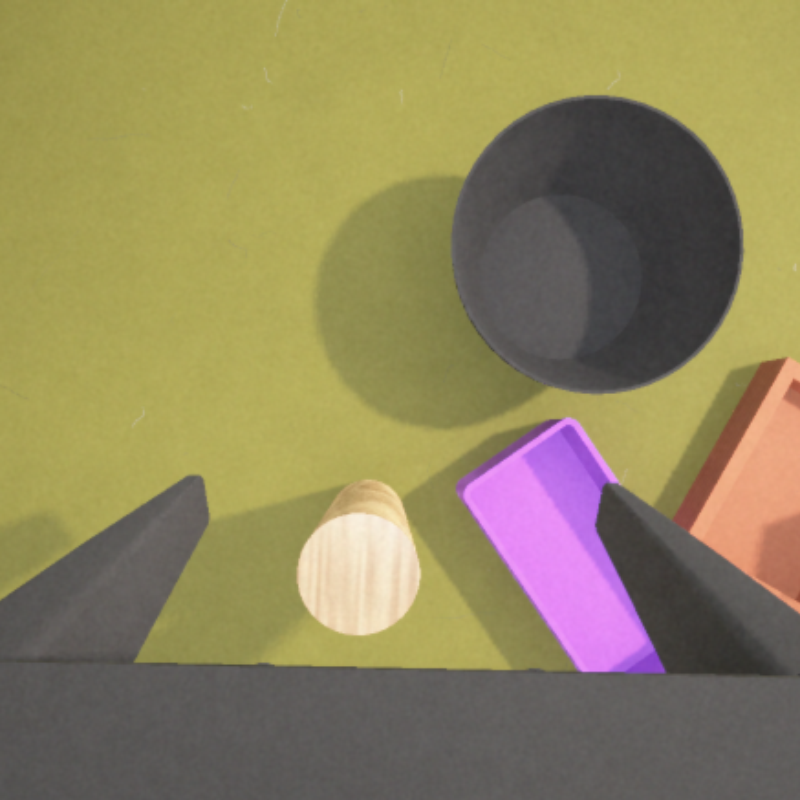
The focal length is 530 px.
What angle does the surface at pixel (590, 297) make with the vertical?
approximately 90 deg

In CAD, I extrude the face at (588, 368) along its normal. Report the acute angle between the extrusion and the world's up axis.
approximately 62 deg

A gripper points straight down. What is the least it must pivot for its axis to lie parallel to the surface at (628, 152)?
approximately 23 deg

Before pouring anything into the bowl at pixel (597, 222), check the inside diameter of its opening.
approximately 9.1 centimeters

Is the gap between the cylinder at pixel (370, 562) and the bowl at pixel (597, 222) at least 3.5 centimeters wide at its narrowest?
yes

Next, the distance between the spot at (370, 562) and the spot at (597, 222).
approximately 15.7 centimeters

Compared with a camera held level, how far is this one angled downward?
approximately 86 deg

